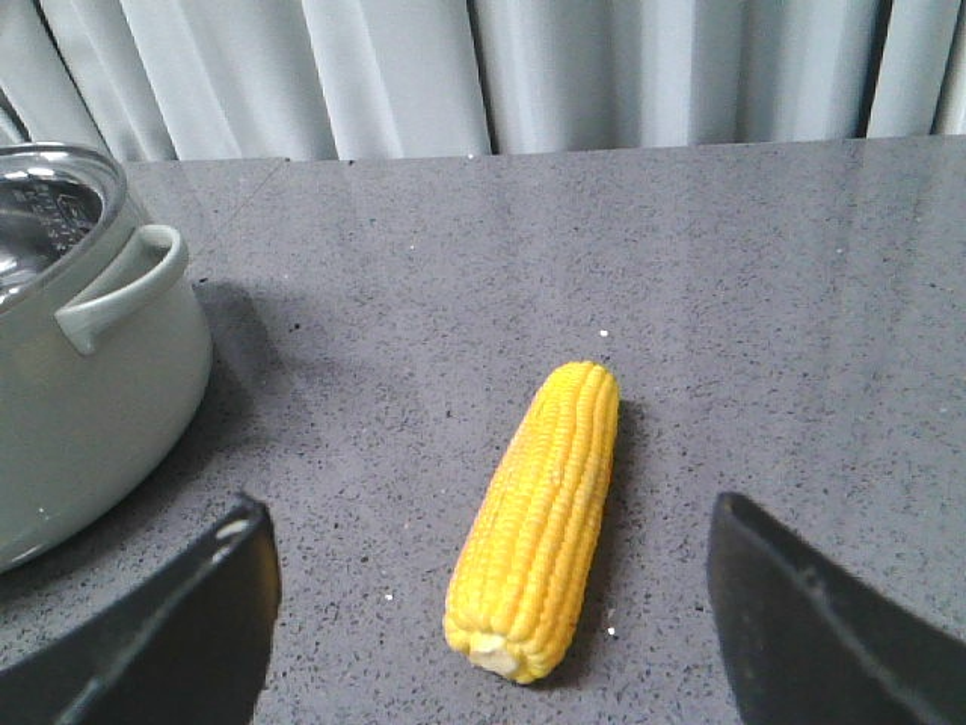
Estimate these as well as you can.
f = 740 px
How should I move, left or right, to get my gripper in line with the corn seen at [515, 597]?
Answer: Looks like right.
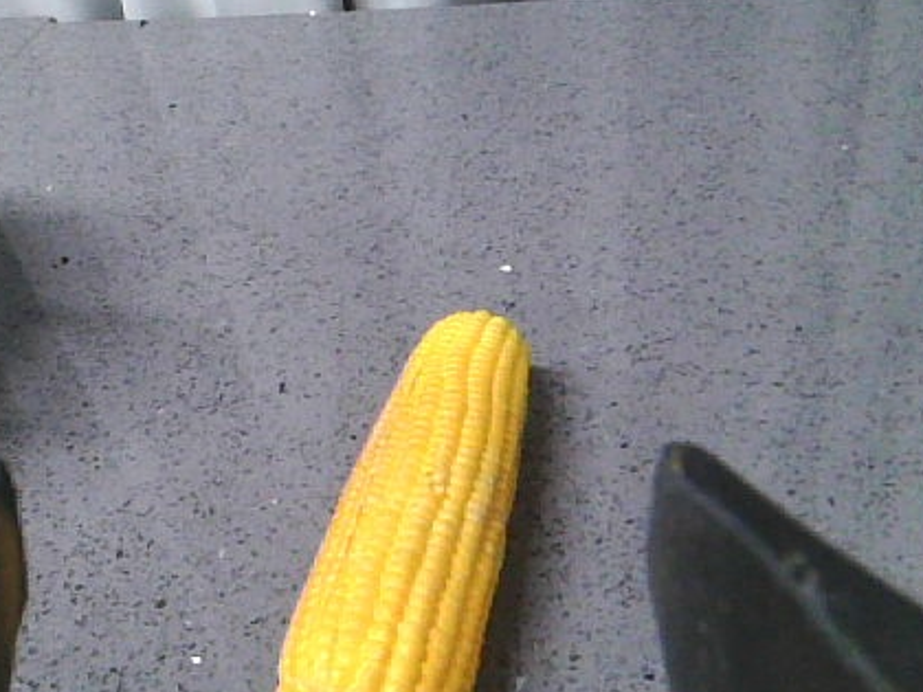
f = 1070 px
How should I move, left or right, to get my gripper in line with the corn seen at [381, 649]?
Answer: Looks like right.
